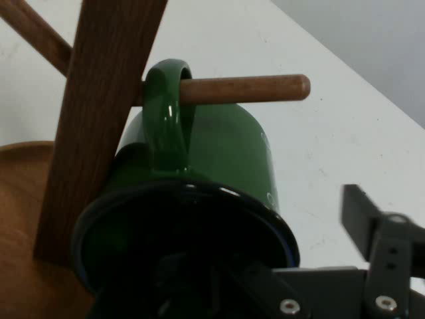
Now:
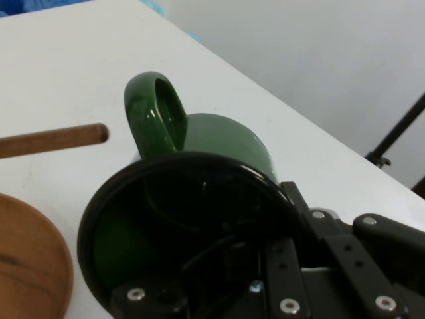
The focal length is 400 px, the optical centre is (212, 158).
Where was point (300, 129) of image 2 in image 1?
[412, 135]
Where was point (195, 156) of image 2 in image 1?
moved
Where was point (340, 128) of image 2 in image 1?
out of view
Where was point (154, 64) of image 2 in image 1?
[258, 46]
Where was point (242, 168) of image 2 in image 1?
moved
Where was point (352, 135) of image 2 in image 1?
out of view
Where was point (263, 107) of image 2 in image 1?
[372, 105]
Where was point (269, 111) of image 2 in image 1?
[379, 111]
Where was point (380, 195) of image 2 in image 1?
out of view
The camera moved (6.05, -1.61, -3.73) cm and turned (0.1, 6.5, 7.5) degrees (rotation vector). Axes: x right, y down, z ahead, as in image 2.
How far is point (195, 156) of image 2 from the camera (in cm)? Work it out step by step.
Same point in image 1: it moved, so can't triangulate
Estimated depth: about 13.7 cm
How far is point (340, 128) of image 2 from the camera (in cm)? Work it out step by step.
Same point in image 1: out of view, so can't triangulate
Estimated depth: about 102.1 cm
